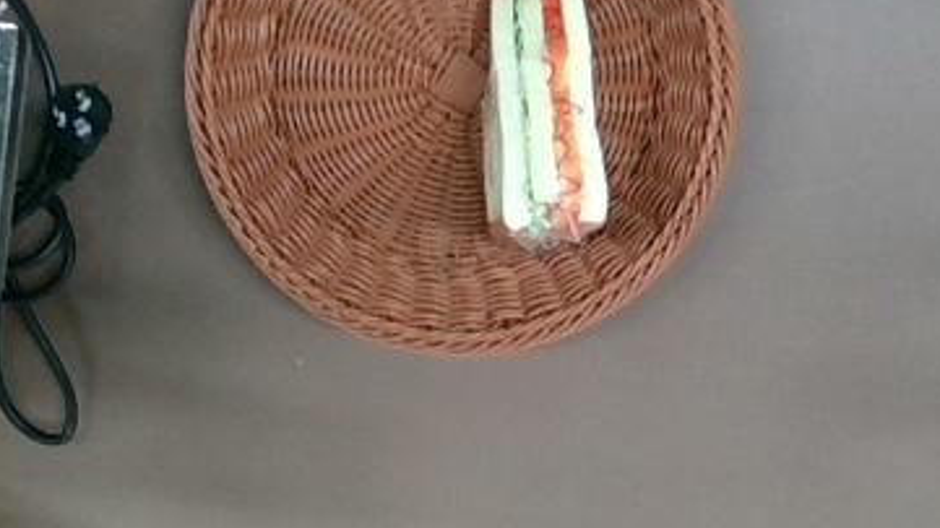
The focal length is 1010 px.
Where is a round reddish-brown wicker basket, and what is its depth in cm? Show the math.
Position in the image: (329, 68)
Endpoints: (190, 141), (731, 18)
Span in pixels = √((731 − 190)² + (141 − 18)²) = 555 px
Physical span ≈ 29.2 cm
Distance from the camera = focal length × physical span / span in pixels = 1010 × 29.2 / 555 = 53.1 cm
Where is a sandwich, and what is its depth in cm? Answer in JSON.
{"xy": [545, 107], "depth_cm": 50.1}
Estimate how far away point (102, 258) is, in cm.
60.9
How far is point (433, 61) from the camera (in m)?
0.57
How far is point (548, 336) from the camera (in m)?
0.56
